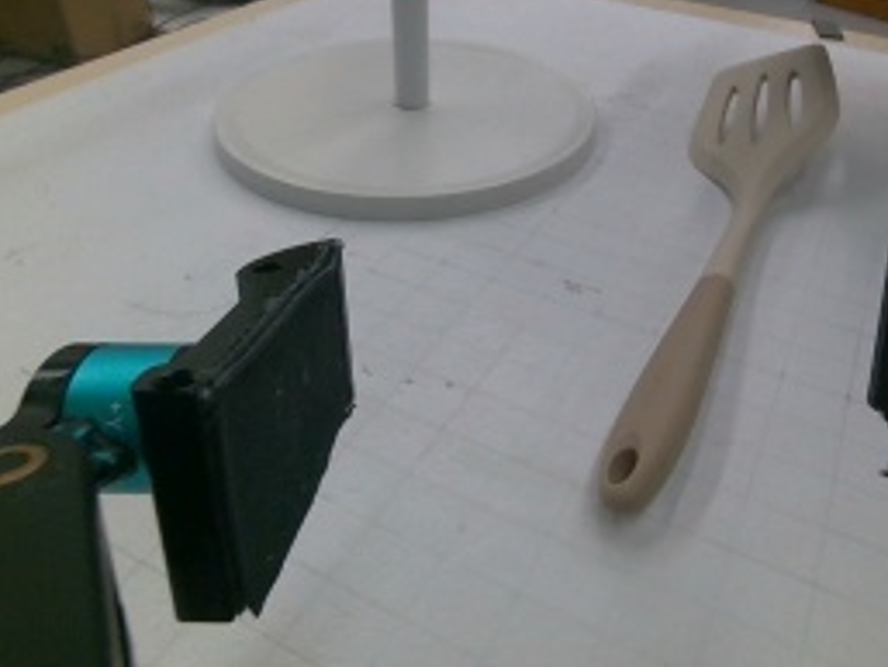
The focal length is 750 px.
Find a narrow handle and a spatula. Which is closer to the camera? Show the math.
Narrow handle: at (647, 433), depth ≈ 22.4 cm
Spatula: at (768, 108), depth ≈ 39.8 cm
Comparison: 22.4 < 39.8
Closer to the camera: narrow handle
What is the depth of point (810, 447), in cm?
24.6
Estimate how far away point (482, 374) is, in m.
0.266
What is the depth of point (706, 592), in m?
0.202
